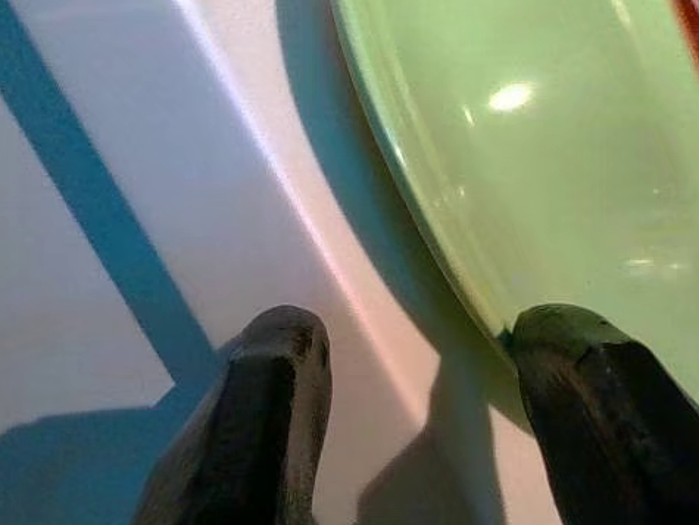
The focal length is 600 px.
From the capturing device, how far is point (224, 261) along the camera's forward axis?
4.08 inches

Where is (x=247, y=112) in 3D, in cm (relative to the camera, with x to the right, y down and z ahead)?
(-1.6, -2.4, 9.6)

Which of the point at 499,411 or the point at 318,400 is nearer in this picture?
the point at 318,400

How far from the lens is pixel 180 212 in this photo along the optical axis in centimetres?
10.4

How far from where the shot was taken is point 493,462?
0.11 metres

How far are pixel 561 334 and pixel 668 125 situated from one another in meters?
0.16

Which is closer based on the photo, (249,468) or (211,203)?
(249,468)

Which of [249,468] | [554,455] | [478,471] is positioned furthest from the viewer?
[478,471]

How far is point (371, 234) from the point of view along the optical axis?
109mm

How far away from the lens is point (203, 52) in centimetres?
9.6

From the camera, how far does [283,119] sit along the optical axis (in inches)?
4.00

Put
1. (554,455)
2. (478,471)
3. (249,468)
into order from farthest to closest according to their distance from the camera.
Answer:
1. (478,471)
2. (554,455)
3. (249,468)

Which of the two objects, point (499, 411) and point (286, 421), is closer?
point (286, 421)

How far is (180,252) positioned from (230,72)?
3.2cm

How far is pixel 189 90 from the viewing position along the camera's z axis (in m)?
0.10

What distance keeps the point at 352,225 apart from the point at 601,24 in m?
0.15

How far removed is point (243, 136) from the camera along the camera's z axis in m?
0.10

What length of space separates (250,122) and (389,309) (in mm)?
39

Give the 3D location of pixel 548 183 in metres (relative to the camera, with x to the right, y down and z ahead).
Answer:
(0.058, -0.023, 0.173)

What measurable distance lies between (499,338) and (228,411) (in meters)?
0.06

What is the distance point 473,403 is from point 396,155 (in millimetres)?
50

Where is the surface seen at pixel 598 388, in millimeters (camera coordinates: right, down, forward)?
(30, 15, 71)

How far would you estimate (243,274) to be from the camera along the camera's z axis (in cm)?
10.3
